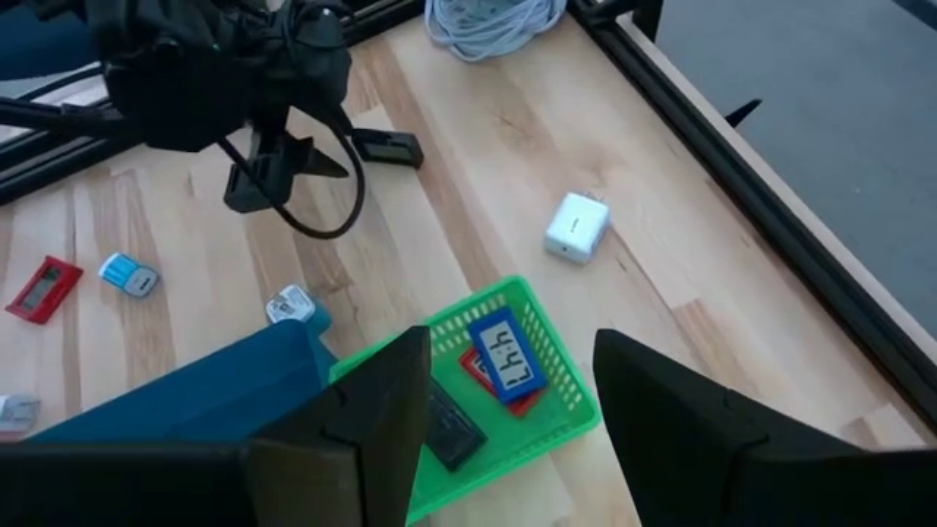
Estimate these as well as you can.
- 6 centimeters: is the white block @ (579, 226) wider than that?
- no
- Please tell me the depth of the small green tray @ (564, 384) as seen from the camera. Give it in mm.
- 327 millimeters
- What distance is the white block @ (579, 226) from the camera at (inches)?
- 14.8 inches
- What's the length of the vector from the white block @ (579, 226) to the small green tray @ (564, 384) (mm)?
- 125 millimeters
